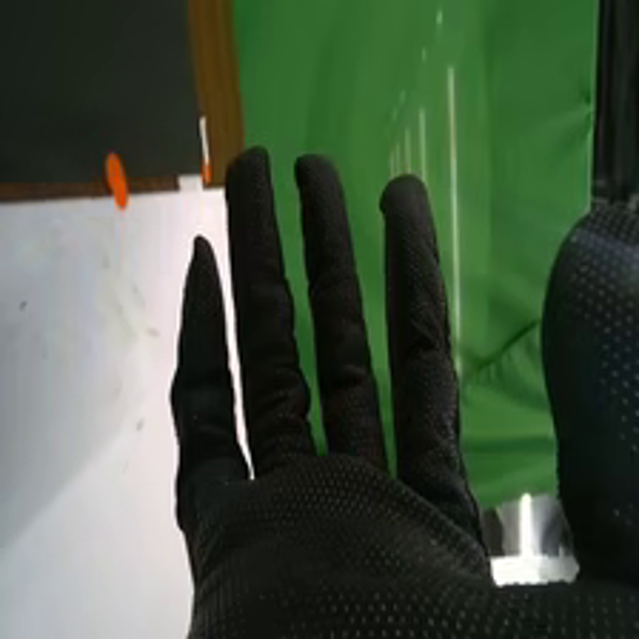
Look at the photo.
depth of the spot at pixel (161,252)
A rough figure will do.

approx. 24 centimeters

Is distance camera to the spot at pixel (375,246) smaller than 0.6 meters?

no

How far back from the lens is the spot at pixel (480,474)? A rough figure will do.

approx. 131 centimeters

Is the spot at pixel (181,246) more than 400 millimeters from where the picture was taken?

no

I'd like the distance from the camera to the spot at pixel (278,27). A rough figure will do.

approx. 121 centimeters

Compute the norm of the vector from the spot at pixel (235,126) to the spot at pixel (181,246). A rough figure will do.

approx. 17 centimeters

